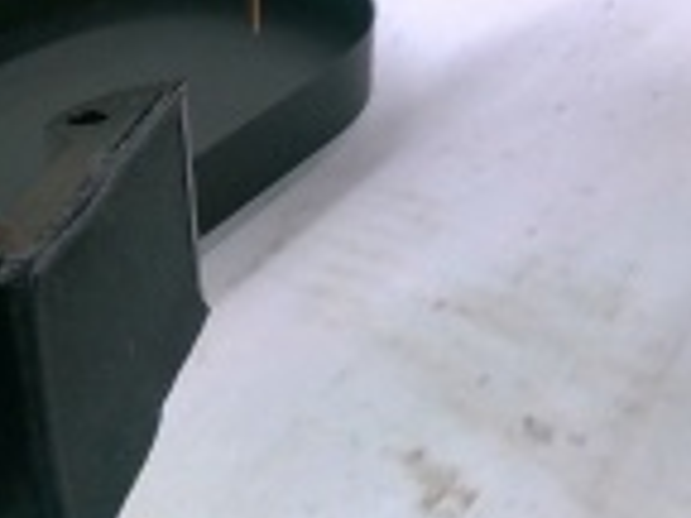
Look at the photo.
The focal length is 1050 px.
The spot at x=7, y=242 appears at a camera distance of seventy-eight millimetres.
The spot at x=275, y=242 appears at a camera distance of three hundred twenty-two millimetres.
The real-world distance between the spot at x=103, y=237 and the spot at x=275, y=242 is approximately two hundred thirty-six millimetres.
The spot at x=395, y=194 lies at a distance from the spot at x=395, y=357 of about seventy-six millimetres.
